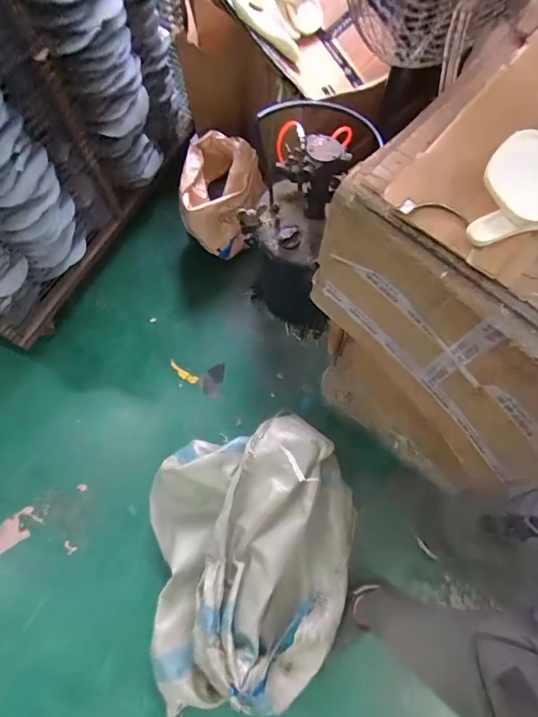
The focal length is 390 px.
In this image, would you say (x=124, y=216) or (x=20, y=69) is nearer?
(x=20, y=69)

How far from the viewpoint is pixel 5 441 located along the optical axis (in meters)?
1.32

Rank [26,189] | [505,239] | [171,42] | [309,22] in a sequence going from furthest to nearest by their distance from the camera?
[171,42]
[309,22]
[26,189]
[505,239]

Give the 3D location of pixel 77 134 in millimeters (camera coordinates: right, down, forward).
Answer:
(-605, -707, 1238)

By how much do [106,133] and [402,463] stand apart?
149.8cm

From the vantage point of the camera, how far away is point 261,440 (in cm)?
113.7

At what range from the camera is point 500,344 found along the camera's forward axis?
0.70 meters

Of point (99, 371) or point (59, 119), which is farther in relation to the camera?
point (99, 371)

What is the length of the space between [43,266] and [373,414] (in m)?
1.22

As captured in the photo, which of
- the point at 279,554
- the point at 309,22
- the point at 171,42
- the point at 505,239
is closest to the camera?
the point at 505,239

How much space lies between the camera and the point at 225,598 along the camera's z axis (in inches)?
40.12

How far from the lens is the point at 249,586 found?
41.34 inches

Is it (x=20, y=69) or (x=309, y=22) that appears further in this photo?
(x=309, y=22)

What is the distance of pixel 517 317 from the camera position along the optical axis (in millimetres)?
659

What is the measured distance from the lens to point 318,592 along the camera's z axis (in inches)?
42.70

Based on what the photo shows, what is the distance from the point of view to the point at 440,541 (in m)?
1.18

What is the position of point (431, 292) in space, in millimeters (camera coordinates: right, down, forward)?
(305, -124, 736)

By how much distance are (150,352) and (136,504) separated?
21.10 inches

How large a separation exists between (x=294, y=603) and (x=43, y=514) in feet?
2.82

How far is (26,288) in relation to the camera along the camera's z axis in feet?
4.30

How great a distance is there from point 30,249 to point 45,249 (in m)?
0.05

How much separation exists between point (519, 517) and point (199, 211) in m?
1.28

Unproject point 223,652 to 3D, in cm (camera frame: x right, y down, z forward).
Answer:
(-10.8, 70.3, 93.7)
